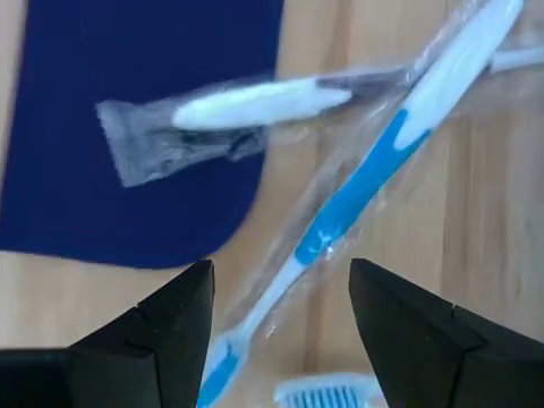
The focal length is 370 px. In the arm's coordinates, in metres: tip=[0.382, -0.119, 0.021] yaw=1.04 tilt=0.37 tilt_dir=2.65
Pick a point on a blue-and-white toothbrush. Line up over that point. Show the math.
Blue-and-white toothbrush: at (365, 194)
Going straight down, the gripper lands at: (274, 261)
Offset right in the image ≈ 0.031 m
Offset up in the image ≈ 0.024 m
Image right, in the arm's axes = (cos(yaw), sin(yaw)) = (cos(1.04), sin(1.04)) = (0.506, 0.862)
Image up, in the arm's axes = (-sin(yaw), cos(yaw)) = (-0.862, 0.506)
Move = offset right × image right + offset up × image up = 0.031 × (0.506, 0.862) + 0.024 × (-0.862, 0.506) = (-0.005, 0.039) m
New position = tip + move = (0.382, -0.119) + (-0.005, 0.039) = (0.377, -0.080) m
Distance to move = √((-0.005)² + 0.039²) = 0.039 m
Lined up already (within 0.02 m)? 0.039 ≥ 0.02, so no
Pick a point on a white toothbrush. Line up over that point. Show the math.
White toothbrush: at (260, 102)
Going straight down, the gripper lands at: (274, 261)
Offset right in the image ≈ -0.006 m
Offset up in the image ≈ 0.057 m
Image right, in the arm's axes = (cos(yaw), sin(yaw)) = (cos(1.04), sin(1.04)) = (0.506, 0.862)
Image up, in the arm's axes = (-sin(yaw), cos(yaw)) = (-0.862, 0.506)
Move = offset right × image right + offset up × image up = -0.006 × (0.506, 0.862) + 0.057 × (-0.862, 0.506) = (-0.052, 0.024) m
New position = tip + move = (0.382, -0.119) + (-0.052, 0.024) = (0.330, -0.095) m
Distance to move = √((-0.052)² + 0.024²) = 0.057 m
Lined up already (within 0.02 m)? 0.057 ≥ 0.02, so no
